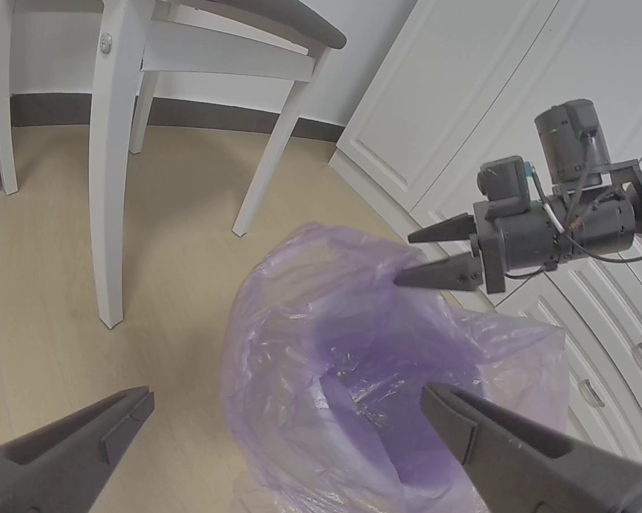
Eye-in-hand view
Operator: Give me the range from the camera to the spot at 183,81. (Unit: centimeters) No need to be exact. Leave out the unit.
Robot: 73
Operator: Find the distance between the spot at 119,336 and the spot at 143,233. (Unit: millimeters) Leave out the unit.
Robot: 223
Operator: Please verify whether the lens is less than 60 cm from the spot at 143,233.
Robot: yes
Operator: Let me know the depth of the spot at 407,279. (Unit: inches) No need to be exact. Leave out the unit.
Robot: 10
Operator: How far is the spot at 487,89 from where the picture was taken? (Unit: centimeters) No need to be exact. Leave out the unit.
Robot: 71
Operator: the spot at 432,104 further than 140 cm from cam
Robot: no
